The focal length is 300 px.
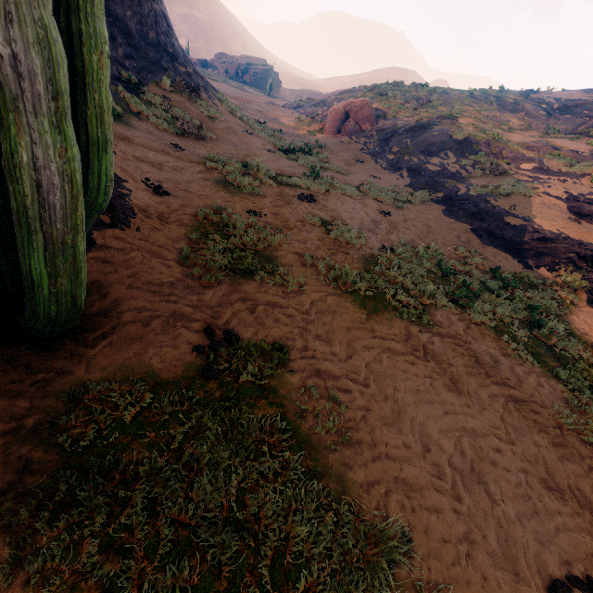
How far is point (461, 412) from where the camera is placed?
156 inches

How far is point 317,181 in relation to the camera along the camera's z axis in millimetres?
11500

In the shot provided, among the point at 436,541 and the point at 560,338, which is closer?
the point at 436,541

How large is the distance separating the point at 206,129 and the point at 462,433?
525 inches

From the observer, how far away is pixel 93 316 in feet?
10.6

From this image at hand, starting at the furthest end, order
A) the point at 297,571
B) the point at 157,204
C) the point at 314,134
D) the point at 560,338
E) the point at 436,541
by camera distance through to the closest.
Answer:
the point at 314,134 > the point at 560,338 > the point at 157,204 > the point at 436,541 > the point at 297,571

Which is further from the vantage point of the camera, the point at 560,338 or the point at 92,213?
the point at 560,338

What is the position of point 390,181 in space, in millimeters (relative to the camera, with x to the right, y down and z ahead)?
(4906, -6018, 15469)

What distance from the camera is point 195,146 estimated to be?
1049 cm

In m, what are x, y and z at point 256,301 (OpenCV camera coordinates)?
(-0.61, 0.08, 4.52)

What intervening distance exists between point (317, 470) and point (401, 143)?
21.0 metres

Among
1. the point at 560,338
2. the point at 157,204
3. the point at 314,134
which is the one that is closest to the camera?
the point at 157,204

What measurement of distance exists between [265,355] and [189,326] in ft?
3.30

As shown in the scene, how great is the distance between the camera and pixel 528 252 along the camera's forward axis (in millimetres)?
9820

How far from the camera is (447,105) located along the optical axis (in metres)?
25.1

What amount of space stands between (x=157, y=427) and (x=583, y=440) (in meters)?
5.66

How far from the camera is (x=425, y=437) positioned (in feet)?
11.3

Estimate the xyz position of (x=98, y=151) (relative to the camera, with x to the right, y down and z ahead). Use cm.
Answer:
(-172, -126, 257)

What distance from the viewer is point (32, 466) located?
2.08 m

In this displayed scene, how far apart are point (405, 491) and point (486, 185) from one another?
14801mm

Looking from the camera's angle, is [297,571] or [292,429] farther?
[292,429]

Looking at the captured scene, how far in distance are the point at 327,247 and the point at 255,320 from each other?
340cm

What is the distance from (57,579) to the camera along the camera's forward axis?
5.52ft
